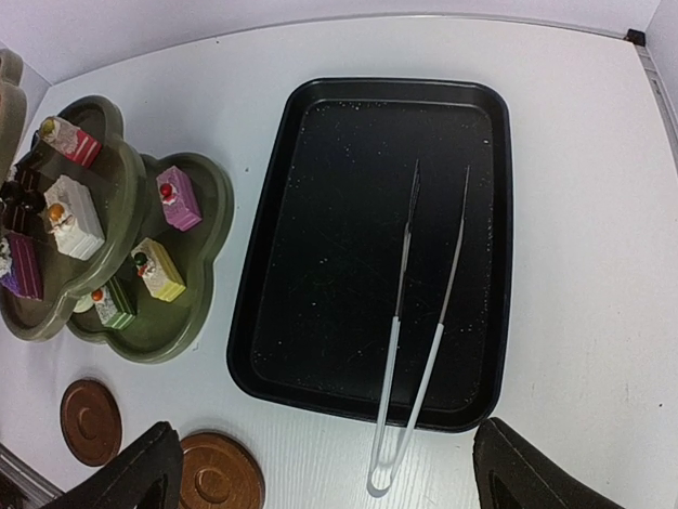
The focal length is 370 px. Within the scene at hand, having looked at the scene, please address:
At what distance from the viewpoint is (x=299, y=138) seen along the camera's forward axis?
1.315 feet

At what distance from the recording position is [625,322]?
0.278 meters

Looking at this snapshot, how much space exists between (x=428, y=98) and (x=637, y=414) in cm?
39.2

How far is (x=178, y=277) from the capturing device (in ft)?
1.213

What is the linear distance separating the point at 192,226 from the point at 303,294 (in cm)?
15.3

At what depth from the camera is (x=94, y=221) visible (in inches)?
10.02

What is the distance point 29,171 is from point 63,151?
8.9 cm

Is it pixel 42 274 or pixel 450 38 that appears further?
pixel 450 38

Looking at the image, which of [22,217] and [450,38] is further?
[450,38]

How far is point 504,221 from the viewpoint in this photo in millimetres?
313

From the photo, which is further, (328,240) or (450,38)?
(450,38)

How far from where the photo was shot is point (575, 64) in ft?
1.196

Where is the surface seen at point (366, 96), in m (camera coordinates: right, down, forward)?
(0.032, -0.177, 0.394)

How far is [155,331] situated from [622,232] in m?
0.500

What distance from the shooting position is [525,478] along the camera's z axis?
6.4 cm

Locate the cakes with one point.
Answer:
[74, 218]

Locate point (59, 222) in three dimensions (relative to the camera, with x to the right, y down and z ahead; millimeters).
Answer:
(-208, -24, 223)

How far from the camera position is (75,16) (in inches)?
17.37
